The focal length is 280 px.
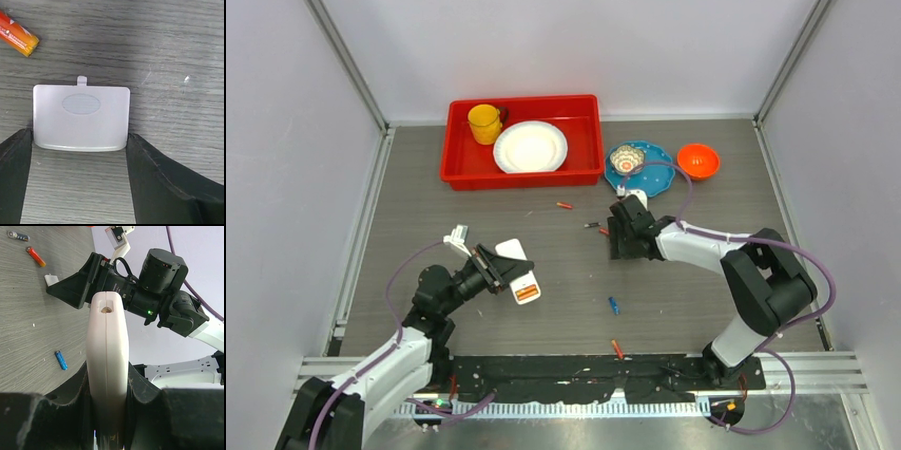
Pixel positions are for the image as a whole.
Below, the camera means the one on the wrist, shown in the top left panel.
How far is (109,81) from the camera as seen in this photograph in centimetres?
14.1

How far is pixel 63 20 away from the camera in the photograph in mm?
129

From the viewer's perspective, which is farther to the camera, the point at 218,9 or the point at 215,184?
the point at 218,9

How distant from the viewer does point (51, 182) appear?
158 millimetres

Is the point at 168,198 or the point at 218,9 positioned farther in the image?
the point at 218,9

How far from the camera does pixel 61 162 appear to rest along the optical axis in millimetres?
154

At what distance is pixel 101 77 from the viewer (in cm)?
14.0

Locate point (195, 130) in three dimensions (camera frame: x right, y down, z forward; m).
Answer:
(0.044, 0.009, 0.154)

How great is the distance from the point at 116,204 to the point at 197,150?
56 mm

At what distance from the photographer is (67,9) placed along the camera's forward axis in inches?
5.03

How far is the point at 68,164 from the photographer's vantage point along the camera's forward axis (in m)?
0.155

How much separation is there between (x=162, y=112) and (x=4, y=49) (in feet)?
0.283

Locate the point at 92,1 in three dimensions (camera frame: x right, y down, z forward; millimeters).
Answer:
(-9, -51, 128)

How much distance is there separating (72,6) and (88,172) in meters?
0.088

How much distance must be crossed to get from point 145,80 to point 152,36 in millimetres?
21

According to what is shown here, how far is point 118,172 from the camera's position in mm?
159

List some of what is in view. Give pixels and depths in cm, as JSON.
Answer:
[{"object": "small white cover", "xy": [81, 117], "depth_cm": 13.8}]

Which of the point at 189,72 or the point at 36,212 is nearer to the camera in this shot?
the point at 189,72
